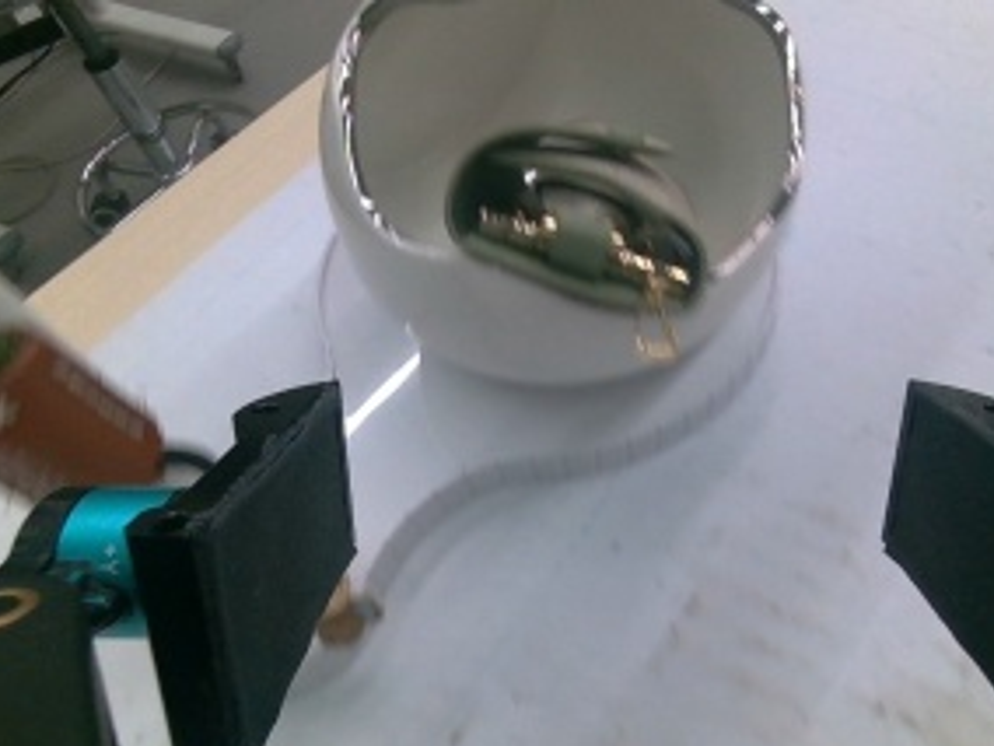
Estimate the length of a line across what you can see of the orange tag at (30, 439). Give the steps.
Physical span ≈ 2.3 cm
Edge pixels: (8, 485), (72, 356)
Span in pixels = sqrt((72 - 8)^2 + (485 - 356)^2) = 144 px
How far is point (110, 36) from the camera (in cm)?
141.3
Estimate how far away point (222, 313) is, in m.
0.290
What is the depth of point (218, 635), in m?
0.072
